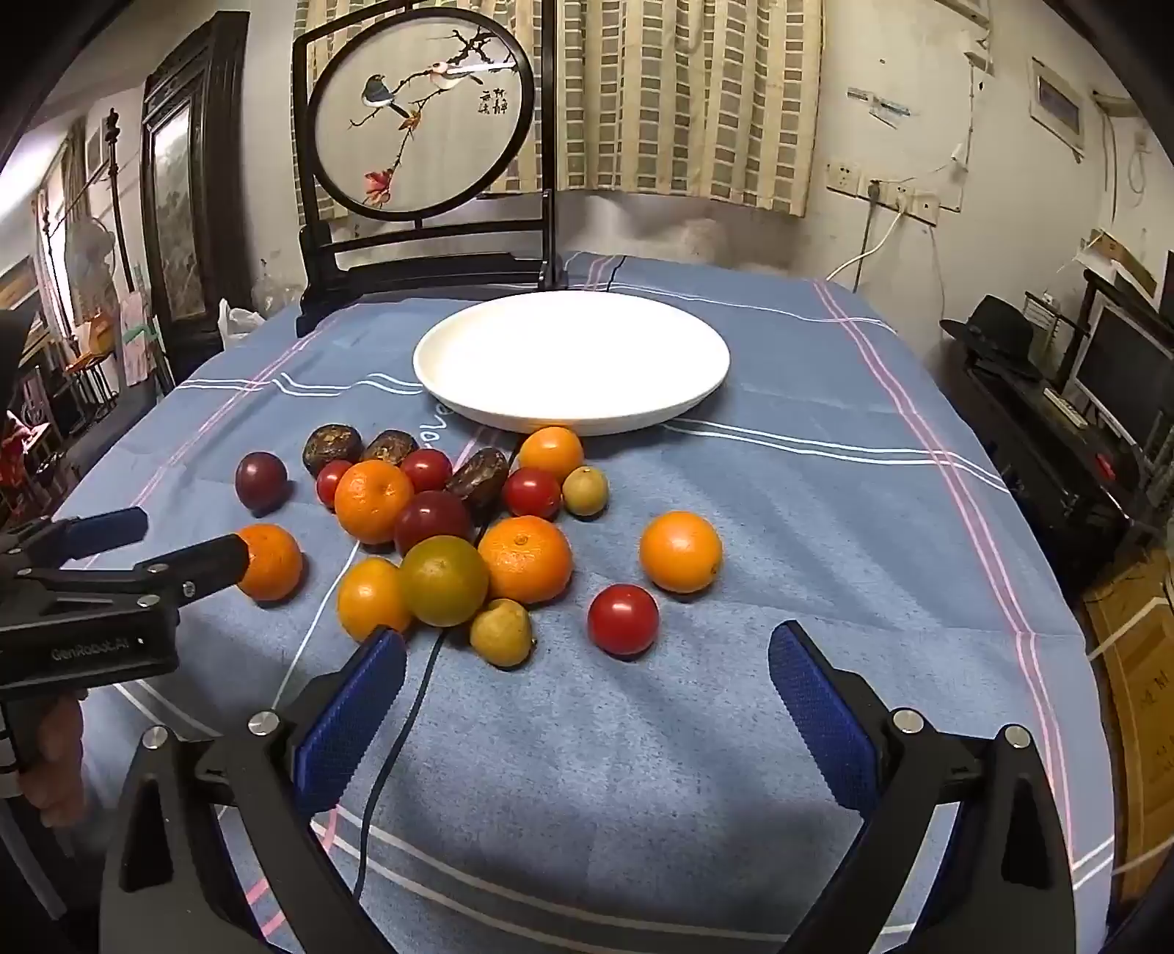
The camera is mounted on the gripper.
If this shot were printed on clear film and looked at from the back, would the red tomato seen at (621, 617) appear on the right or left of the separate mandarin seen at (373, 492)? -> left
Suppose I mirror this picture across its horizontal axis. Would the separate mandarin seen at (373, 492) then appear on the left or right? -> left
